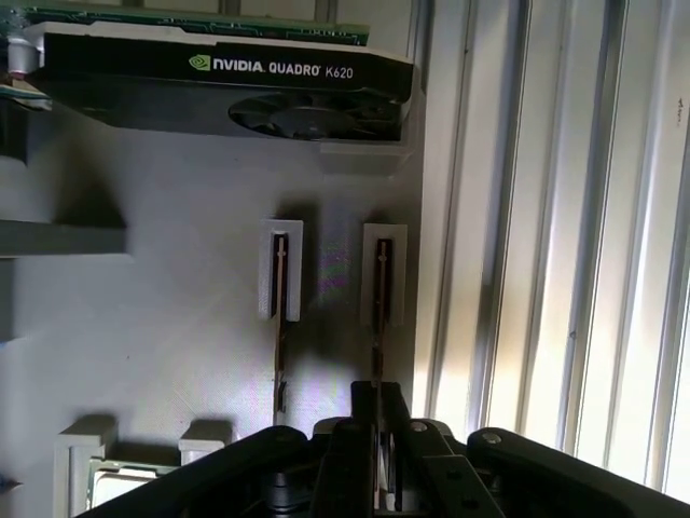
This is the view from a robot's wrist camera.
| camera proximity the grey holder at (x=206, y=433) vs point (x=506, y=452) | Point (x=506, y=452). |
